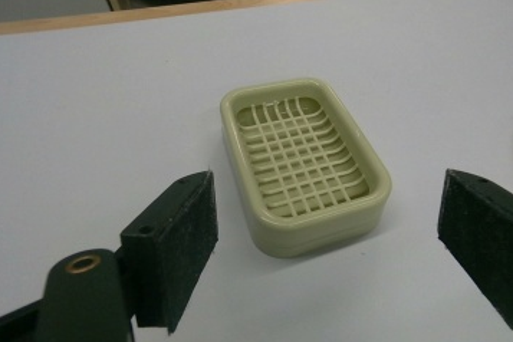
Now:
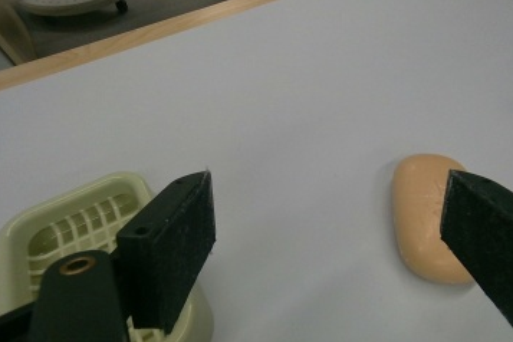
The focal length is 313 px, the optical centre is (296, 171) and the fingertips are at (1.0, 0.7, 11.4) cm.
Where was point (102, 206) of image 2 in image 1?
[290, 103]
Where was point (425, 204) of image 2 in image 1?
out of view
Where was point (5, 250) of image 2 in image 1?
[227, 115]
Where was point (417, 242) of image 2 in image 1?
out of view
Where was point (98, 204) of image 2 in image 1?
[287, 100]
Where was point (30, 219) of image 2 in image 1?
[242, 96]
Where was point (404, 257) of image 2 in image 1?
out of view
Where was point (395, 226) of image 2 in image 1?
out of view
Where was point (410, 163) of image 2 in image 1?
out of view
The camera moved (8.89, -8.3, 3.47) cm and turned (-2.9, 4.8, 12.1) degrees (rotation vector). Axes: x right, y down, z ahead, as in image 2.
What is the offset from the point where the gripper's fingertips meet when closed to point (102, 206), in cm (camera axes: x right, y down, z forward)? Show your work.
Match in image 1: (290, 103)
Lens distortion: small
Corrected for the turn = (290, 103) rotated by (2.9, -4.8, -12.1) degrees = (247, 91)
Shift in x = 247 - 102 = 145 px
Pixels from centre = 247 - 296 = -49 px
Depth = (focal length * move right - pixels from centre * move ahead) / shift = (313 * 8.89 - (-49) * 3.47) / 145 = (2782.57 - (-170.03)) / 145 = 2952.6 / 145 = 20.4 cm
Right of the camera = (x - centre x) * depth / focal length = (102 - 296) * 20.4 / 313 = -12.6 cm
Down from the camera = (y - centre y) * depth / focal length = (206 - 171) * 20.4 / 313 = 2.3 cm
Offset = (right, down, depth) - fingertips = (-12.6, 2.3, 20.4) - (1.0, 0.7, 11.4) = (-13.6, 1.6, 9.0) cm
Would closing now pinch that exact spot? no
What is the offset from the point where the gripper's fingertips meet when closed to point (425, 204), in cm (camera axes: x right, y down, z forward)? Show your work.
Match in image 1: out of view, so can't triangulate
Depth by eye ≈ 19.6 cm
Right of the camera = (x - centre x) * depth / focal length = (425 - 296) * 19.6 / 313 = 8.1 cm
Down from the camera = (y - centre y) * depth / focal length = (204 - 171) * 19.6 / 313 = 2.1 cm
Offset = (right, down, depth) - fingertips = (8.1, 2.1, 19.6) - (1.0, 0.7, 11.4) = (7.1, 1.4, 8.2) cm
Would closing now pinch that exact spot? no
